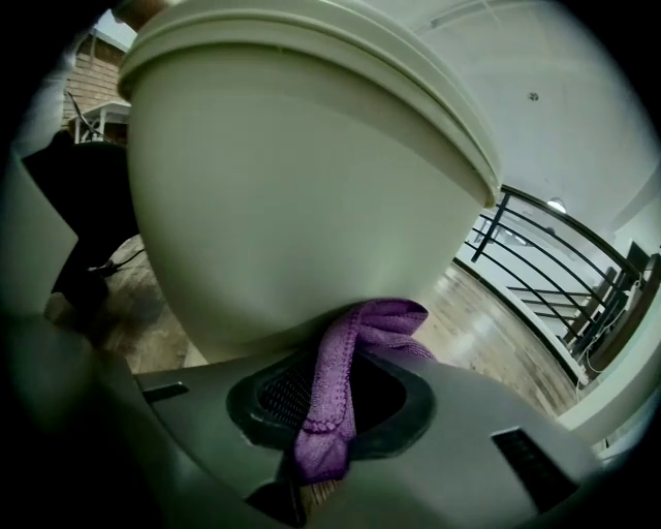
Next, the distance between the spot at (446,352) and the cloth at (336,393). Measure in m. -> Roughly 0.533 m.
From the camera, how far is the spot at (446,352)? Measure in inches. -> Roughly 15.7 in.
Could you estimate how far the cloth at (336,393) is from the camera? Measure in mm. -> Looks like 69 mm.
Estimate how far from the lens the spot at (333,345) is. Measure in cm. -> Looks like 9.0 cm.
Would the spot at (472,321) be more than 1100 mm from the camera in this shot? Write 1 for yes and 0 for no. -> 0
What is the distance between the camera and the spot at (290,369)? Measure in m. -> I'd estimate 0.071 m.
